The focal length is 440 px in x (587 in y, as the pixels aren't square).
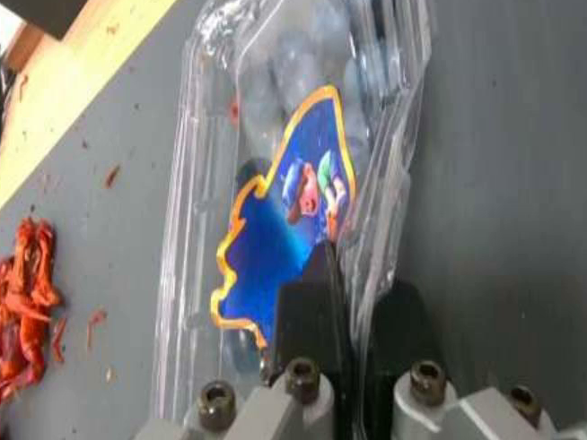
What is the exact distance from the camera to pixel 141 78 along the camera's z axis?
315mm

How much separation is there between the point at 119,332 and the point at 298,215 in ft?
0.47

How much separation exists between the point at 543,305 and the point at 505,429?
0.04 meters

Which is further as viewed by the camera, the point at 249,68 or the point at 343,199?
the point at 249,68

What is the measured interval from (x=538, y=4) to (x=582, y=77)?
2.4 cm

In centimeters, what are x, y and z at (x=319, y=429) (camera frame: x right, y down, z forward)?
(0.5, 3.1, 8.4)

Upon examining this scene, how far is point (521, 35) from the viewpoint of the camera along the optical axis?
12.5 centimetres

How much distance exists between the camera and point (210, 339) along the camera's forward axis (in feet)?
0.60

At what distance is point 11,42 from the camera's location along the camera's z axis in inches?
24.30

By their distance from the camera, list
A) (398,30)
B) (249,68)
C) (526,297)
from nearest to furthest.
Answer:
(526,297) → (398,30) → (249,68)

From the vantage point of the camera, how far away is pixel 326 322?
0.10m

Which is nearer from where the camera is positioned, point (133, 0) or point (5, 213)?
point (133, 0)

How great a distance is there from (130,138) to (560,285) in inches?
10.63

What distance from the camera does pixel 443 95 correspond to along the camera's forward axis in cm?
13.7

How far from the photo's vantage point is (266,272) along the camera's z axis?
0.491 feet

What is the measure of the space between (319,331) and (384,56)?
0.223ft

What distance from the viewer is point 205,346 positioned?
18.4cm

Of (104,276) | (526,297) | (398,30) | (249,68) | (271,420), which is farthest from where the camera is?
(104,276)

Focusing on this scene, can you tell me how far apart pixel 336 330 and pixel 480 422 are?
38 millimetres

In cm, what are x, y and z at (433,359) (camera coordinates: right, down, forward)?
(3.1, 2.3, 9.4)

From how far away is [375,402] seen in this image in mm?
95

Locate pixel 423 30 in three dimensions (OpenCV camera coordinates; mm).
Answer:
(41, -44, 137)
